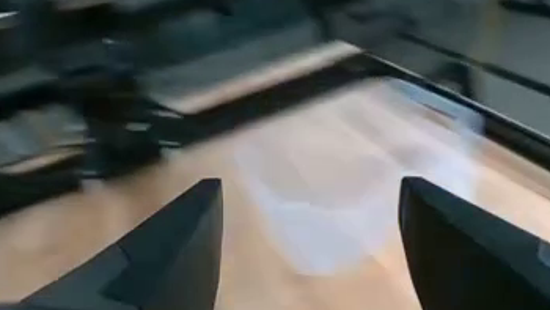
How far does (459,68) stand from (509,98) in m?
1.857

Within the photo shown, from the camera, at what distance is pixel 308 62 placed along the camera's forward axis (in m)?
0.803

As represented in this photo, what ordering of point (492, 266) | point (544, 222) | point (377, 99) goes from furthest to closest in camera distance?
point (377, 99) → point (544, 222) → point (492, 266)

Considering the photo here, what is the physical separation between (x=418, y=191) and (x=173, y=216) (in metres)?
0.046

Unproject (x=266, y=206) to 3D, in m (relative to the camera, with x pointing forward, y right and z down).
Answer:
(0.519, -0.008, 0.051)

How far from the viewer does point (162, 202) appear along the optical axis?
0.573m

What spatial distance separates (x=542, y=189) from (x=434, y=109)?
184mm

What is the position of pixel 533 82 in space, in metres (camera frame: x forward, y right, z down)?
(2.353, 1.211, -0.340)

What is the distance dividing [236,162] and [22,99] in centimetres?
53.5

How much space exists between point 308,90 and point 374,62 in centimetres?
10.8

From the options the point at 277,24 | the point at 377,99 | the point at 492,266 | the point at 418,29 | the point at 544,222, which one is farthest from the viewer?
the point at 277,24

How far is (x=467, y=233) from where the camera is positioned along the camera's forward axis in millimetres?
78

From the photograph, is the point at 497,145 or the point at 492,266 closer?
the point at 492,266

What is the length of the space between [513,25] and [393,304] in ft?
9.924

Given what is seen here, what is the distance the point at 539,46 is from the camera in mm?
2650

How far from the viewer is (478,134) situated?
0.535 metres

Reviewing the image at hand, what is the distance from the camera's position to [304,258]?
0.440 m

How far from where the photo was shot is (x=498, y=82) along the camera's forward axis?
2418mm

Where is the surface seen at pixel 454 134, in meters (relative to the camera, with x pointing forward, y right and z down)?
(0.546, 0.194, -0.023)

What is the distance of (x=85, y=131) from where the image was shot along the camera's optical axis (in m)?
0.656

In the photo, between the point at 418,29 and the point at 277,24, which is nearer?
the point at 418,29

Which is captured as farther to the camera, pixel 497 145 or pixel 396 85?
pixel 396 85

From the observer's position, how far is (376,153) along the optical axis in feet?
1.812
